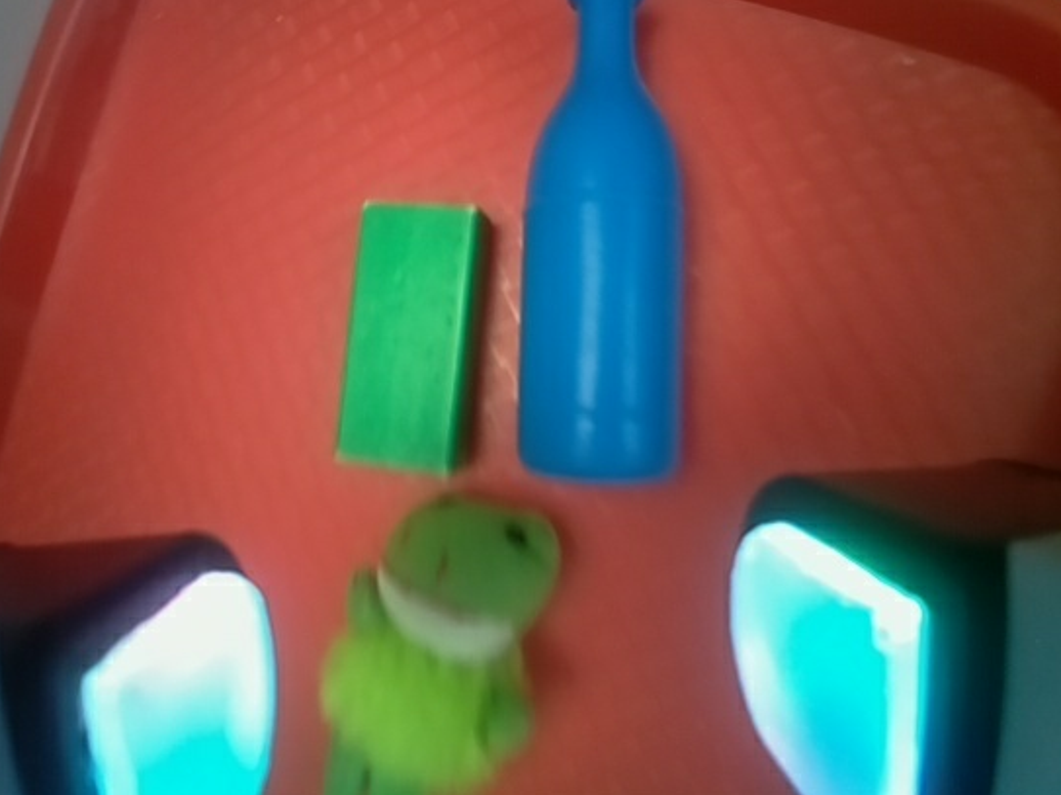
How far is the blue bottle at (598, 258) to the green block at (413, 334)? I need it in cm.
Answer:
4.3 cm.
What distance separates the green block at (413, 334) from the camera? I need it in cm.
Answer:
13.8 cm.
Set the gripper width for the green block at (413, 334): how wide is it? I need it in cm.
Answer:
2.8 cm.
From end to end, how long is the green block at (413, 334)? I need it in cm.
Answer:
5.7 cm.
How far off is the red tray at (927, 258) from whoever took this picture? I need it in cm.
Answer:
13.2 cm.
